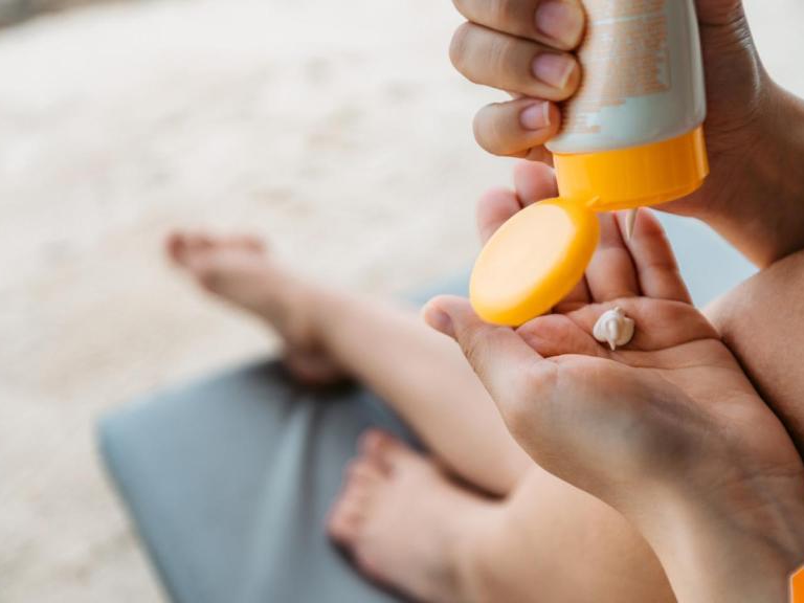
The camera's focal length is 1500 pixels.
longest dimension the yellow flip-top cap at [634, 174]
Around 0.048 meters
